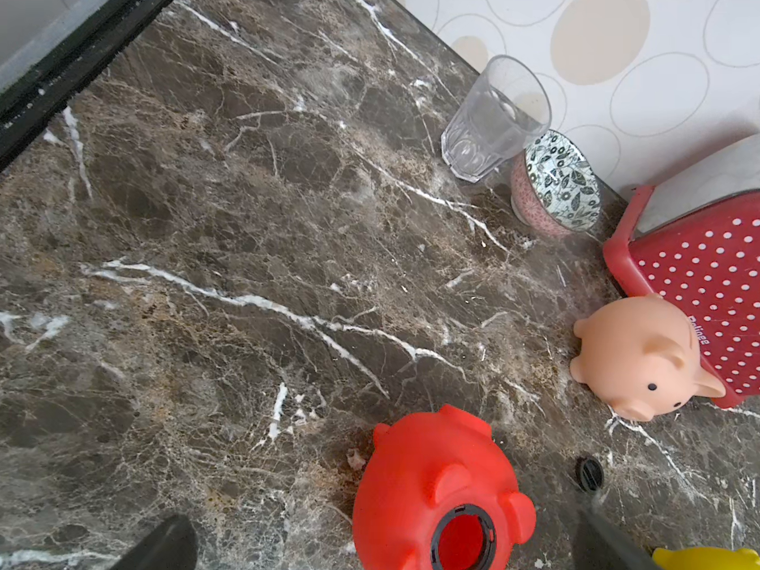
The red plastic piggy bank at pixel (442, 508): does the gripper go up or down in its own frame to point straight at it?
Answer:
down
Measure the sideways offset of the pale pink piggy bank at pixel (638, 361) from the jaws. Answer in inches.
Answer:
9.5 right
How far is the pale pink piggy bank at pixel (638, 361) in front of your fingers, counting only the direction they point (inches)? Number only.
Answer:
9.5
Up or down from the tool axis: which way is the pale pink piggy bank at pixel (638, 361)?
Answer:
down
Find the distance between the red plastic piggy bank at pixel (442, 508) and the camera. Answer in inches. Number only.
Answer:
8.5
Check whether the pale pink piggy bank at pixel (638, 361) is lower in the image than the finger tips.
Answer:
no
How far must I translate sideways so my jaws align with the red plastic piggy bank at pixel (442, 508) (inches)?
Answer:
1.3 right
